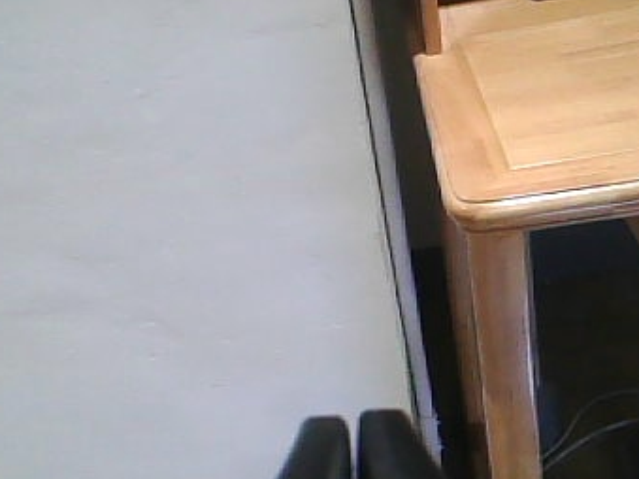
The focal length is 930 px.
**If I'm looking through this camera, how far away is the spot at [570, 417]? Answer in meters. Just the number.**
1.503

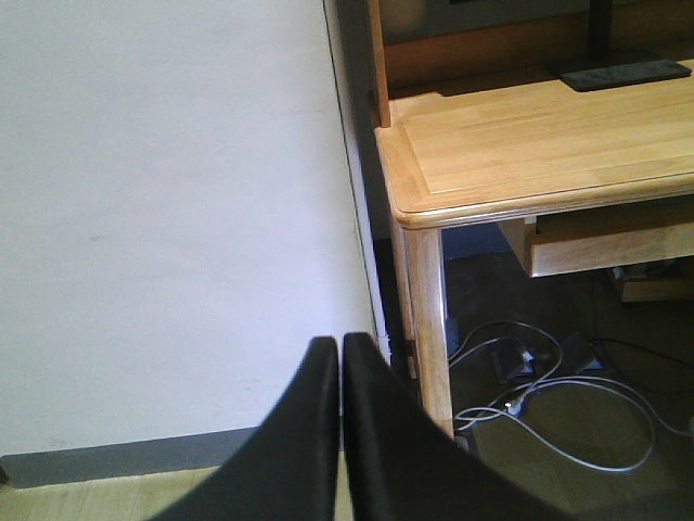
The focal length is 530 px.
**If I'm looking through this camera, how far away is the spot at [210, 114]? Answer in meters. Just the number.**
0.829

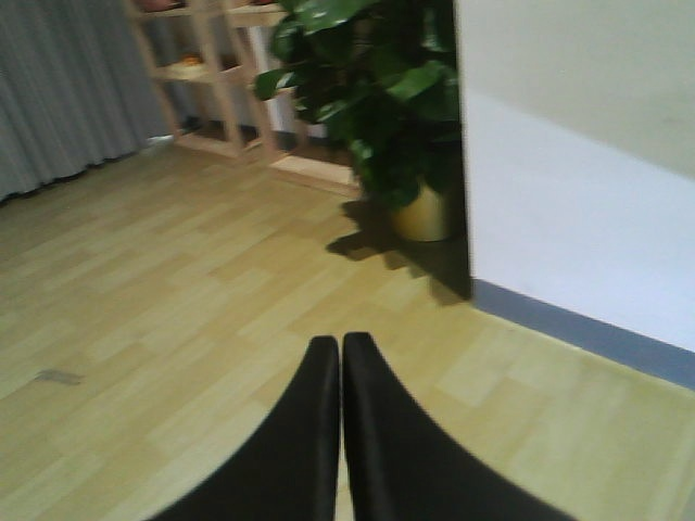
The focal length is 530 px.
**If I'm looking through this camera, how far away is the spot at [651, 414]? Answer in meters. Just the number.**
1.186

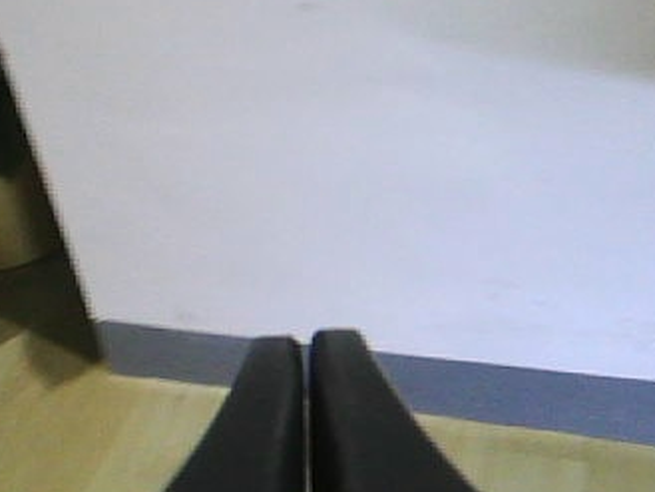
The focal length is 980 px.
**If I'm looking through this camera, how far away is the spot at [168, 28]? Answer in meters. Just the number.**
1.165

